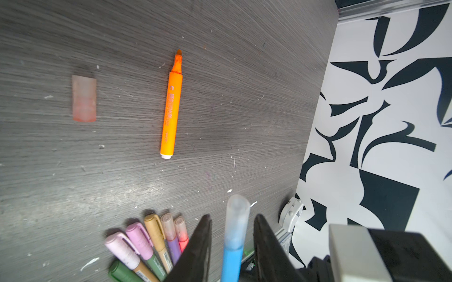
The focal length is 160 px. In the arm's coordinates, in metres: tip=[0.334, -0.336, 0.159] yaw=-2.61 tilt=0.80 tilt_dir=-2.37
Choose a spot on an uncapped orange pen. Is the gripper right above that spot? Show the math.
Uncapped orange pen: pixel (171, 107)
Going straight down, the gripper lands at: (146, 153)
Gap right in the image ~ 0.029 m
Gap up in the image ~ 0.050 m
Image right, in the arm's axes = (cos(yaw), sin(yaw)) = (cos(-2.61), sin(-2.61)) = (-0.862, -0.507)
Image up, in the arm's axes = (-sin(yaw), cos(yaw)) = (0.507, -0.862)
Move = gap right * image right + gap up * image up = 0.029 * (-0.862, -0.507) + 0.050 * (0.507, -0.862) = (0.000, -0.058) m
Target = tip + move = (0.334, -0.336) + (0.000, -0.058) = (0.334, -0.394) m
Distance to move = sqrt(0.000**2 + (-0.058)**2) = 0.058 m
Lined up (within 0.02 m)? 0.058 >= 0.02, so no
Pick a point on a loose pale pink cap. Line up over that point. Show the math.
Loose pale pink cap: pixel (84, 97)
Going straight down, the gripper lands at: (146, 153)
Gap right in the image ~ -0.044 m
Gap up in the image ~ 0.065 m
Image right, in the arm's axes = (cos(yaw), sin(yaw)) = (cos(-2.61), sin(-2.61)) = (-0.862, -0.507)
Image up, in the arm's axes = (-sin(yaw), cos(yaw)) = (0.507, -0.862)
Move = gap right * image right + gap up * image up = -0.044 * (-0.862, -0.507) + 0.065 * (0.507, -0.862) = (0.071, -0.034) m
Target = tip + move = (0.334, -0.336) + (0.071, -0.034) = (0.405, -0.370) m
Distance to move = sqrt(0.071**2 + (-0.034)**2) = 0.079 m
Lined up to begin with (within 0.02 m)? 0.079 >= 0.02, so no
